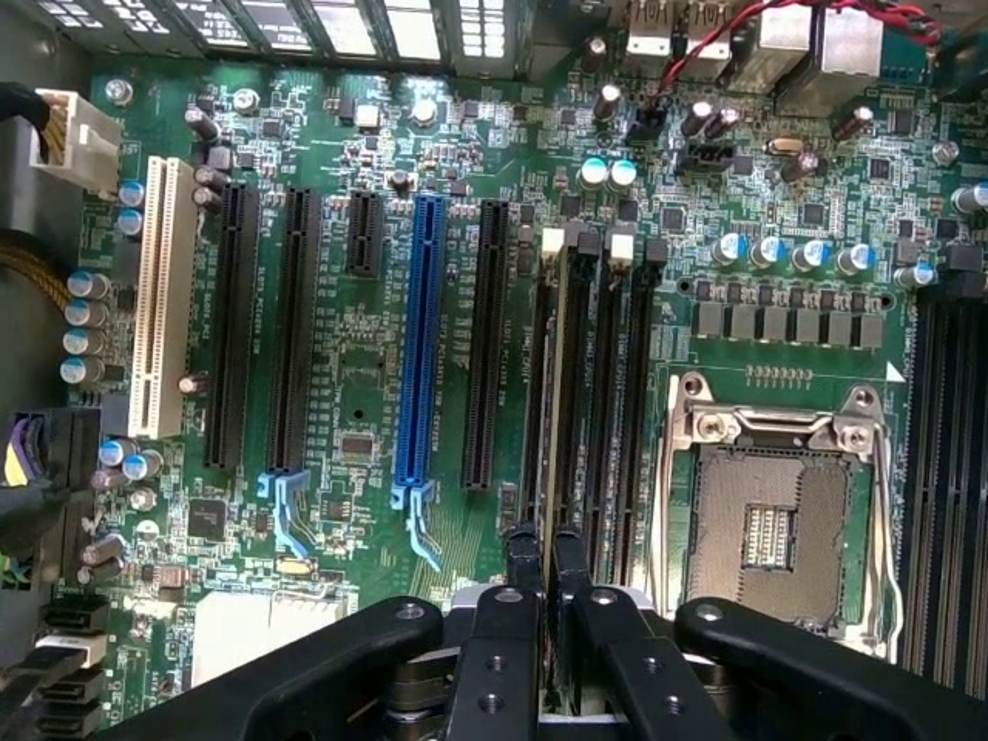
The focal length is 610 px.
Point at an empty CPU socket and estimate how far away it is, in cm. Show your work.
Pixel: (772, 525)
Edges: (695, 529), (841, 540)
Size in the image = sqrt((841 - 695)**2 + (540 - 529)**2) = 146 px
True size ~ 4.8 cm
Depth = focal length * true size / size in the image = 610 * 4.8 / 146 = 20.1 cm
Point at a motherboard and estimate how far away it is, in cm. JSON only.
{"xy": [358, 348], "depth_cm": 19.7}
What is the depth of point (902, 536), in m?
0.196
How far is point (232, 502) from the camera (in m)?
0.197
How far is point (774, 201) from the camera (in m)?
0.196
